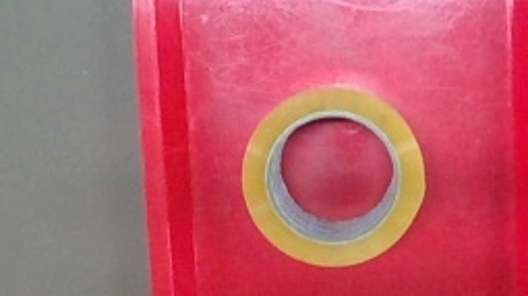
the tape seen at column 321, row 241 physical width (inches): 4.4
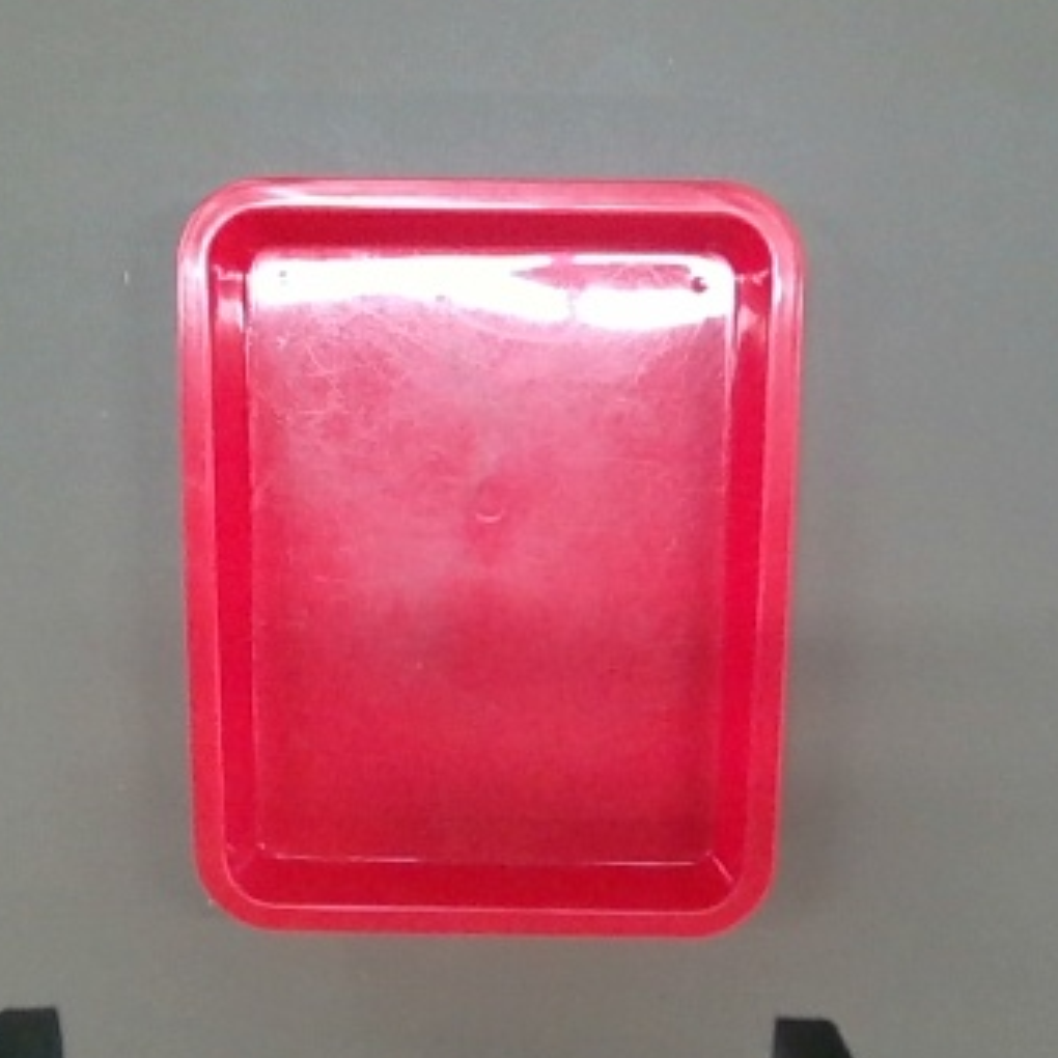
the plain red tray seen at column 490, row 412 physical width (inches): 10.4
